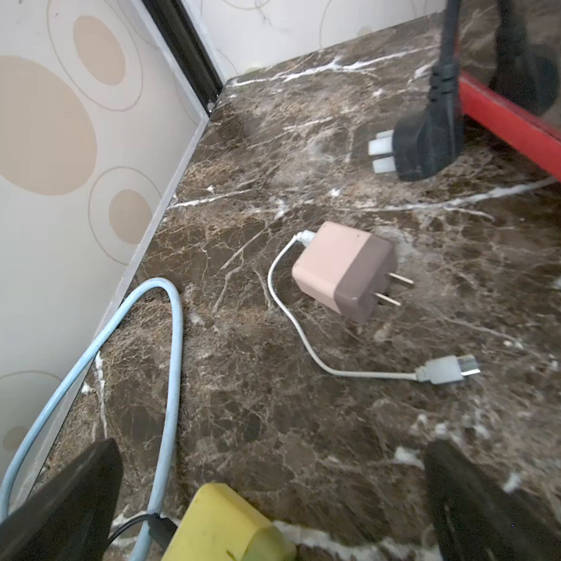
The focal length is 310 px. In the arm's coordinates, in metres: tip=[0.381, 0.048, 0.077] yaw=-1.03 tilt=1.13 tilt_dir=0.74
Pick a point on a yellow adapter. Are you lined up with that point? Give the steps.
Yellow adapter: pixel (227, 527)
Where the gripper would land if lowered straight down: (325, 479)
Error right in the image ≈ -0.036 m
Error up in the image ≈ -0.017 m
Image right, in the arm's axes = (cos(yaw), sin(yaw)) = (cos(-1.03), sin(-1.03)) = (0.515, -0.857)
Image up, in the arm's axes = (-sin(yaw), cos(yaw)) = (0.857, 0.515)
Move = error right · image right + error up · image up = -0.036 · (0.515, -0.857) + (-0.017) · (0.857, 0.515) = (-0.033, 0.022) m
New position = tip + move = (0.381, 0.048) + (-0.033, 0.022) = (0.348, 0.070) m
Length of the move = √((-0.033)² + 0.022²) = 0.040 m
Lined up (within 0.02 m)? 0.040 ≥ 0.02, so no
